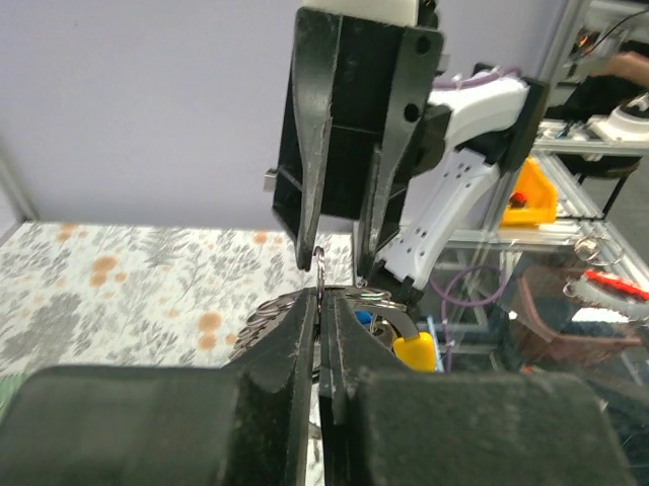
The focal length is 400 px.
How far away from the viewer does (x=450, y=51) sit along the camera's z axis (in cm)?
65.5

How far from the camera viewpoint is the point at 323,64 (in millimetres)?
181

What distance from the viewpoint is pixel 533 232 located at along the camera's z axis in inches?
34.80

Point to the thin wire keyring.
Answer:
[319,265]

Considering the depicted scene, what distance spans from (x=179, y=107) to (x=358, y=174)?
0.62m

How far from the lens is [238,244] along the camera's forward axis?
812 mm

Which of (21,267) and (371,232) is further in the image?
(21,267)

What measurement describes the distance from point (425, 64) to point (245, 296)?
22.96 inches

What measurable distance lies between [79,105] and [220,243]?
0.36 metres

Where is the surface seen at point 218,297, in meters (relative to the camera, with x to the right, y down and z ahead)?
(-0.193, 0.087, 0.702)

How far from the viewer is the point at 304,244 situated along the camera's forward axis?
5.91 inches

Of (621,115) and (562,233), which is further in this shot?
(621,115)

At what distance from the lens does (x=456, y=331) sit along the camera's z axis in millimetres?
665

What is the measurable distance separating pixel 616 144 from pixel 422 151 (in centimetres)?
119.7

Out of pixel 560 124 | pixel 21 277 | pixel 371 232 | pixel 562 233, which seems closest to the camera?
pixel 371 232

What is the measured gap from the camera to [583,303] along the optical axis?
727mm

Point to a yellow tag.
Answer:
(414, 351)

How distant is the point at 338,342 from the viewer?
0.298 ft

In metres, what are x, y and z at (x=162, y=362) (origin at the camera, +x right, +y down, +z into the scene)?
(-0.251, 0.175, 0.599)
